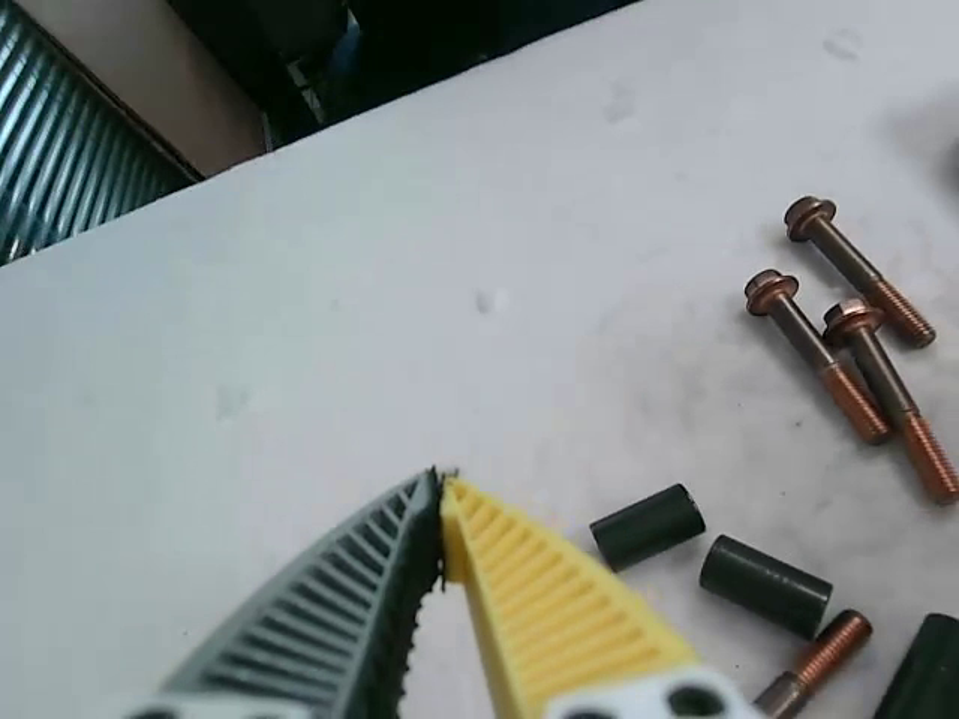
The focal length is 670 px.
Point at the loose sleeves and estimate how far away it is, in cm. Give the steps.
Location: (645, 525)
Edge pixels: (598, 550), (696, 505)
Size in the image = √((696 − 598)² + (550 − 505)²) = 108 px
Real size ≈ 3.5 cm
Distance from the camera = focal length × real size ÷ size in the image = 670 × 3.5 ÷ 108 = 21.7 cm
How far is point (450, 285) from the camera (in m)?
0.338
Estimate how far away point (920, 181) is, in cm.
28.2
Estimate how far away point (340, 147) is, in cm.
46.2
